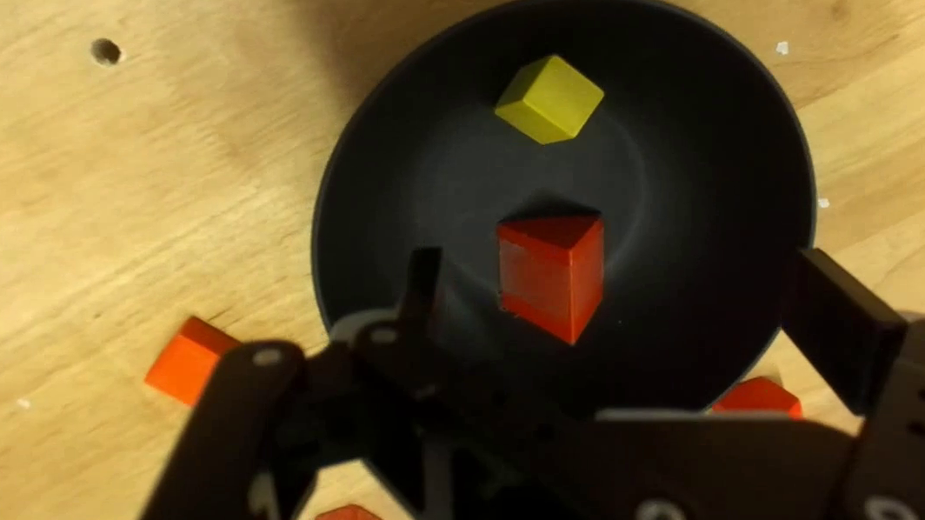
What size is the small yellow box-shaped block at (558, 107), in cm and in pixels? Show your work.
Physical size: about 3.1 cm
Endpoints: (514, 77), (583, 124)
Apparent size = sqrt((583 - 514)^2 + (124 - 77)^2) = 83 px
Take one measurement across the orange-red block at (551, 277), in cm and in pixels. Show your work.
Physical size: about 4.9 cm
Endpoints: (549, 217), (554, 335)
Apparent size = sqrt((554 - 549)^2 + (335 - 217)^2) = 118 px
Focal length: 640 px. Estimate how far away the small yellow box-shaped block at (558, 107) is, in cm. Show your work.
Distance from the camera = focal length * physical size / apparent size = 640 * 3.1 / 83 = 23.9 cm
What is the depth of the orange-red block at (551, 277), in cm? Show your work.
Distance from the camera = focal length * physical size / apparent size = 640 * 4.9 / 118 = 26.6 cm
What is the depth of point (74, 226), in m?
0.251
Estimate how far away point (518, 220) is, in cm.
27.2
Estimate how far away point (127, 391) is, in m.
0.280
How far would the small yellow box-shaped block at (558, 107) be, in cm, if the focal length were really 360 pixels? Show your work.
Distance from the camera = focal length * physical size / apparent size = 360 * 3.1 / 83 = 13.4 cm
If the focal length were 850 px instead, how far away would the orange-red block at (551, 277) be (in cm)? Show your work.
Distance from the camera = focal length * physical size / apparent size = 850 * 4.9 / 118 = 35.3 cm
